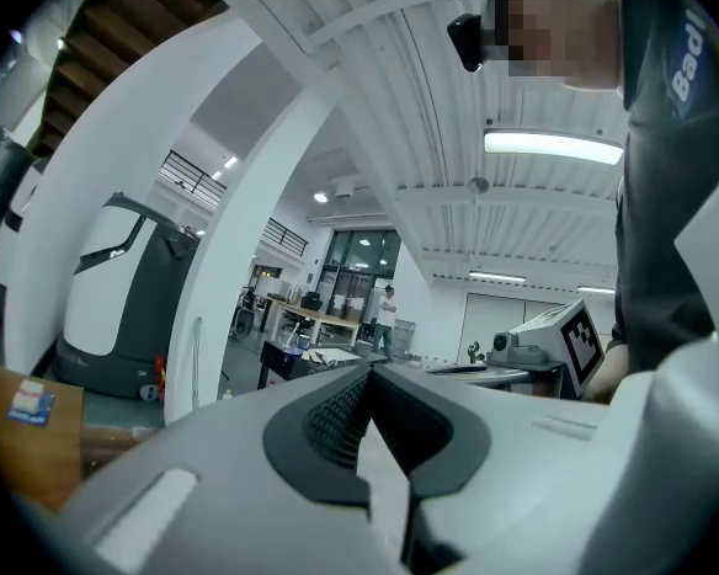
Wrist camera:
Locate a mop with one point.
No mop in view.
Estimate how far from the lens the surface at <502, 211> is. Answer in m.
1.93 meters.
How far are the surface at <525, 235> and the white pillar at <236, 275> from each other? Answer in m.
3.51 meters.
